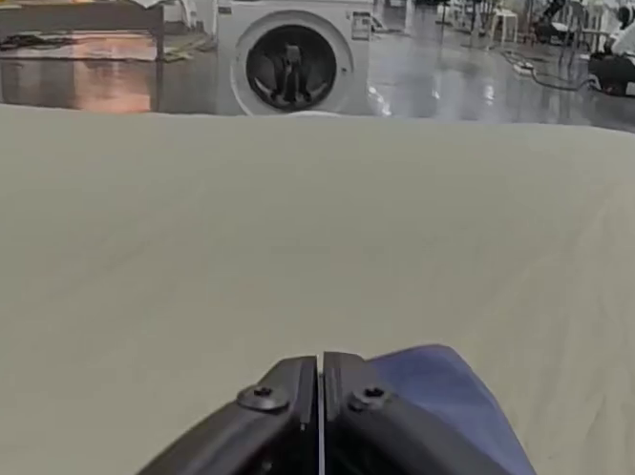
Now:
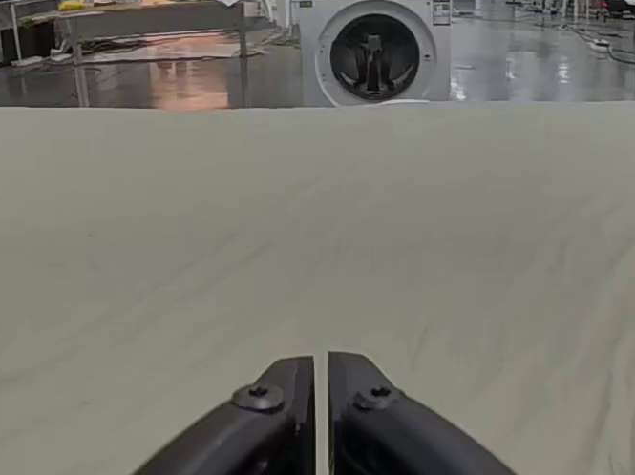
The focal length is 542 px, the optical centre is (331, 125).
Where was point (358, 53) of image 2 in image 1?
[277, 64]
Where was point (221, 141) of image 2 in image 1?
[110, 145]
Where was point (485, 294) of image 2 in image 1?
[348, 319]
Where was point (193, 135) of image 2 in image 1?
[84, 138]
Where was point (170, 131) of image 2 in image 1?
[63, 131]
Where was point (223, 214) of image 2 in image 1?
[94, 220]
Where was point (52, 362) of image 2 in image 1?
out of view
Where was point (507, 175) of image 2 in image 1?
[395, 195]
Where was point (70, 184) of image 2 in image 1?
out of view
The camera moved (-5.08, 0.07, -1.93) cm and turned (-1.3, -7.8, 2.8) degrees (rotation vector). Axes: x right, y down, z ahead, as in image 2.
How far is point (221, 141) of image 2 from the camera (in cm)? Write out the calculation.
Same point in image 1: (110, 145)
Lens distortion: too large to triangulate
Estimated depth ~ 82.8 cm
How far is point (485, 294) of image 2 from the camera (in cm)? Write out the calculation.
Same point in image 1: (348, 319)
Lens distortion: too large to triangulate
Estimated depth ~ 41.5 cm
